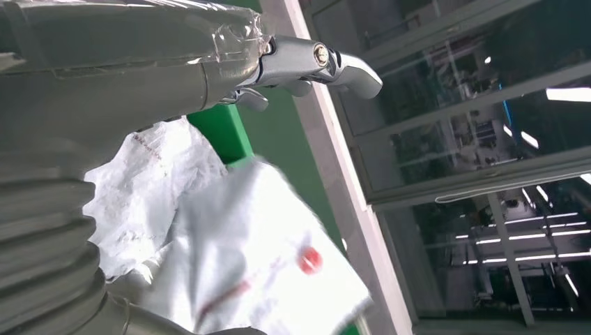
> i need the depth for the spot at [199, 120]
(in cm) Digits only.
37.5
